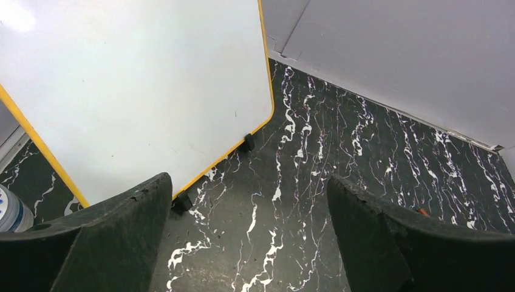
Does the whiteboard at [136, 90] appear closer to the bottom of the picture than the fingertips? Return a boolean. false
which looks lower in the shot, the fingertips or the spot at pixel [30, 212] the spot at pixel [30, 212]
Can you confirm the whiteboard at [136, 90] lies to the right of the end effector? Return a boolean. false
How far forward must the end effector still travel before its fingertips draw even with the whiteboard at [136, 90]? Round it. 15 cm
